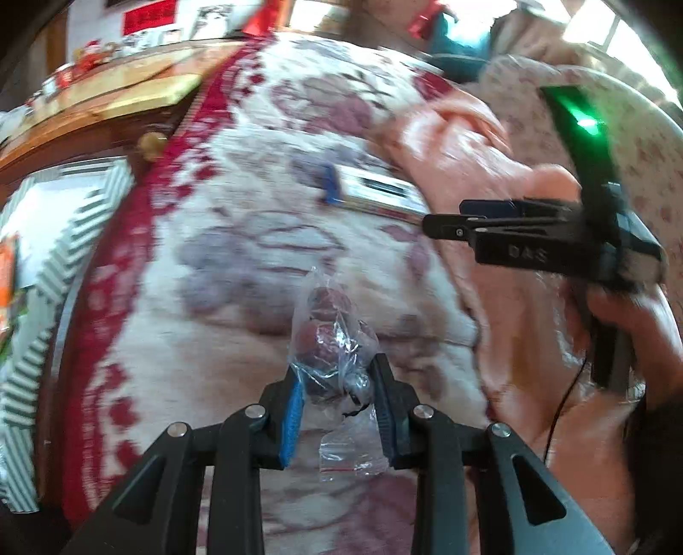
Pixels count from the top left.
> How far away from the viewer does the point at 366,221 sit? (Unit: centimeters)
25.0 cm
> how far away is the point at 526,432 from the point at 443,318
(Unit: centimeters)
14.7 cm
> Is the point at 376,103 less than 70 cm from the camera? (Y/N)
Y
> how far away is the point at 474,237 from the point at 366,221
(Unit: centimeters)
13.8 cm
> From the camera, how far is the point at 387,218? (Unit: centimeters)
26.4 cm
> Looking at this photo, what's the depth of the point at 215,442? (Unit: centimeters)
6.5 cm
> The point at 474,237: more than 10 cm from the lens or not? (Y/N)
Y
